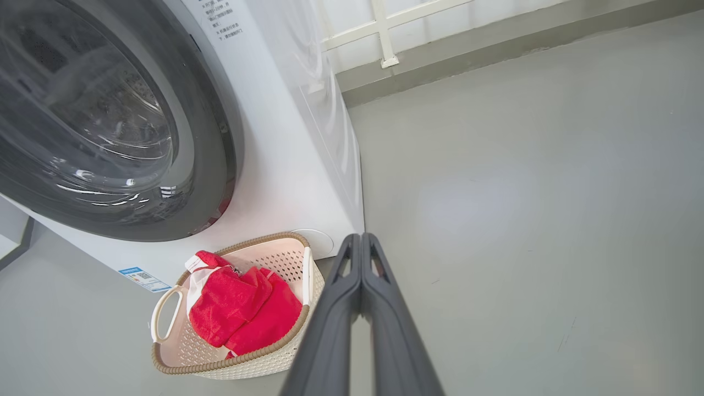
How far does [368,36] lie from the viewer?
113.0 cm

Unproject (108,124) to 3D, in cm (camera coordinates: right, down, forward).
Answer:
(-38.8, -11.7, 41.8)

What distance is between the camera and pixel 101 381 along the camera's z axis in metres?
0.591

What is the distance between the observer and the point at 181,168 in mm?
396

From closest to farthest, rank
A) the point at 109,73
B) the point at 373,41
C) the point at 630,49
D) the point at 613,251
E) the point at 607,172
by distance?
the point at 109,73
the point at 613,251
the point at 607,172
the point at 630,49
the point at 373,41

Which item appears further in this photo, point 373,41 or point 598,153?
point 373,41

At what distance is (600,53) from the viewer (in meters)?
0.838

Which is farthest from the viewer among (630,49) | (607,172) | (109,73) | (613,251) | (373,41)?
(373,41)

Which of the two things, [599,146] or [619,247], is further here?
[599,146]

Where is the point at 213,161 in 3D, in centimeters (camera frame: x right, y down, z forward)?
(-18.9, -4.9, 36.8)

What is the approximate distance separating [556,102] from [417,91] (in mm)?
483

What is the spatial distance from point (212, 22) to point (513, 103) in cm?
82.9

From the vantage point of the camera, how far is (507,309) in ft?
1.363

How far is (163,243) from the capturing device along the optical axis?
550 millimetres

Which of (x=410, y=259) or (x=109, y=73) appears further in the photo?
(x=410, y=259)

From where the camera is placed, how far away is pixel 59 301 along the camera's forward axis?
0.890m

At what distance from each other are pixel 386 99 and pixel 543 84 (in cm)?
53.5

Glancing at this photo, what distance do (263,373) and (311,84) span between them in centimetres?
46.4

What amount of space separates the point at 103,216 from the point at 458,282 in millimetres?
628

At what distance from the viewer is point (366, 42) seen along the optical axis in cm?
115.0

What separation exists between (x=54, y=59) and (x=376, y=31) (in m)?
1.014

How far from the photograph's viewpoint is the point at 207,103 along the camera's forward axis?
0.314 m

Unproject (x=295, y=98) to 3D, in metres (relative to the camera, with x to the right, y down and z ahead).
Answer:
(-0.075, -0.135, 0.368)
